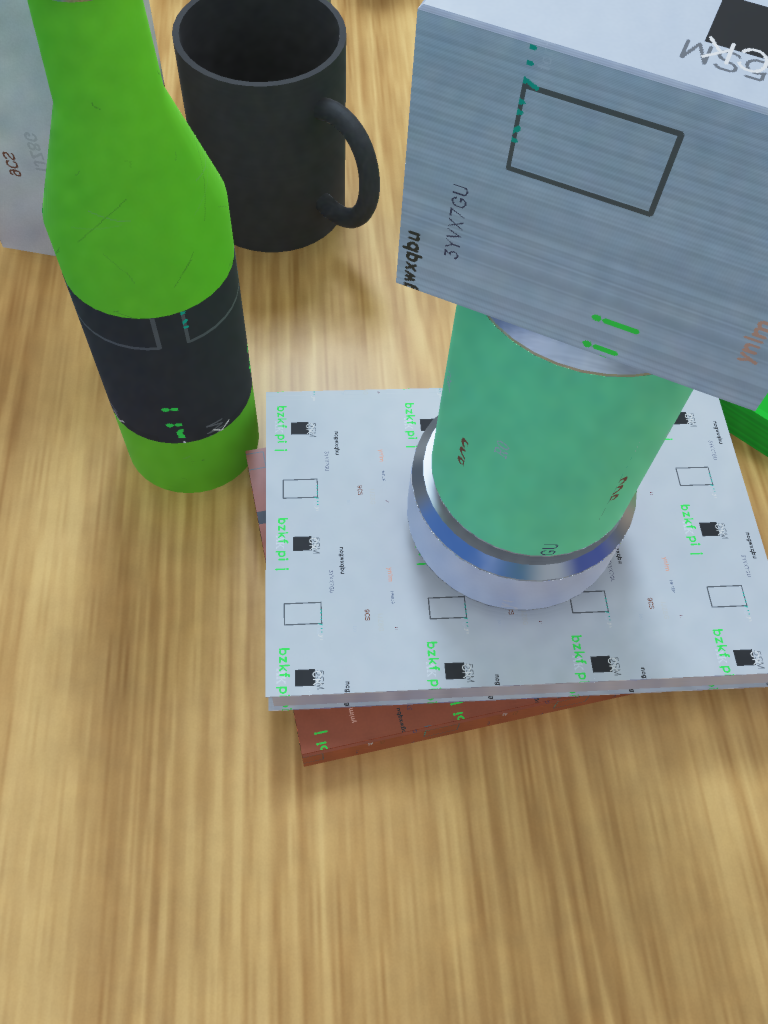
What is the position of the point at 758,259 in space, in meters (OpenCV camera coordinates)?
(0.075, -0.051, 0.181)

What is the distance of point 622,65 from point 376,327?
29.7 centimetres

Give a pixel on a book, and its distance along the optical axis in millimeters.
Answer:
(457, 647), 338 millimeters

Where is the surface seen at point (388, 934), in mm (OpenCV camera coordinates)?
(2, 149, 318)

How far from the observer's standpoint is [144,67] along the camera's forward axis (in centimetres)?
24.8

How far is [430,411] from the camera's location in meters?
0.391

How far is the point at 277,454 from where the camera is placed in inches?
14.81

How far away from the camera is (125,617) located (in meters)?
0.372

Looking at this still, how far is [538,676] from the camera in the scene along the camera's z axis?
334 mm

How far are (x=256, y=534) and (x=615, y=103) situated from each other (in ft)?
0.858

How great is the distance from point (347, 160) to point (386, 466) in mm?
230

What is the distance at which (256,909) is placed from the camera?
12.60 inches

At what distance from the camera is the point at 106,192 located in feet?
0.874

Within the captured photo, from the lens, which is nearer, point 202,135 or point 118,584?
point 118,584

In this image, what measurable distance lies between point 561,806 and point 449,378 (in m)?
0.173

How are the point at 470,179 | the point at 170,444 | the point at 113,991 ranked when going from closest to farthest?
the point at 470,179
the point at 113,991
the point at 170,444

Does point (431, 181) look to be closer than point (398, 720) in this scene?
Yes

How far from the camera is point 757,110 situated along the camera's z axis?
15.8 cm
